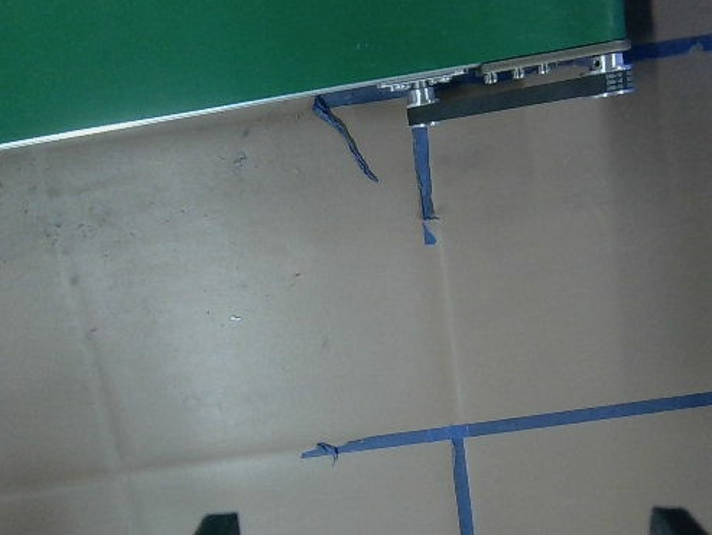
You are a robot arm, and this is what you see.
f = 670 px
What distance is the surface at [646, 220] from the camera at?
That's 43.8 cm.
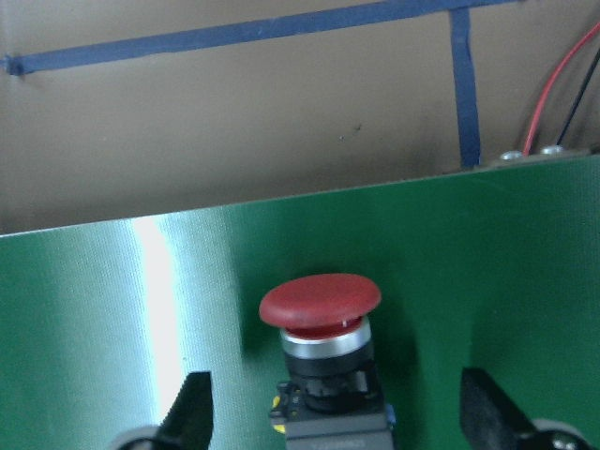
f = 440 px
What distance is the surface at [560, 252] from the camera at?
That's 15.4 cm.
